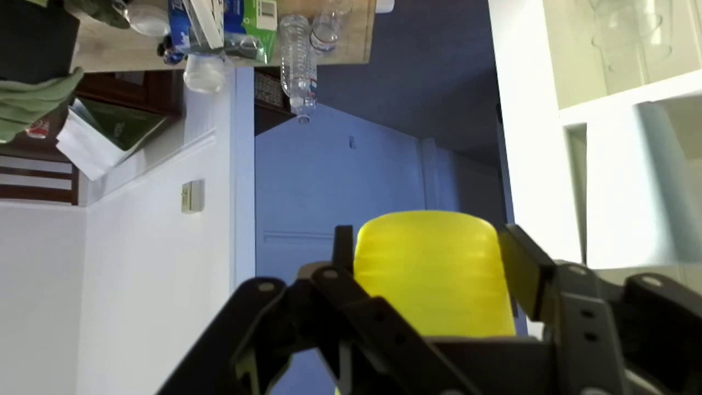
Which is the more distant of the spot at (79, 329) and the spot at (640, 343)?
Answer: Comparing how far the spot at (79, 329) and the spot at (640, 343) are from the camera, the farther is the spot at (79, 329).
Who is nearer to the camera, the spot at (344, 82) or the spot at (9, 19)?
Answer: When the spot at (344, 82) and the spot at (9, 19) are compared by distance to the camera, the closer is the spot at (9, 19).
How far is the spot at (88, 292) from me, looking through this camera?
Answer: The spot at (88, 292) sits 2358 millimetres from the camera.
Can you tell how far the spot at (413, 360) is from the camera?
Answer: The estimated depth of the spot at (413, 360) from the camera is 79 millimetres.
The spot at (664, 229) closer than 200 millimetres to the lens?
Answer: No.
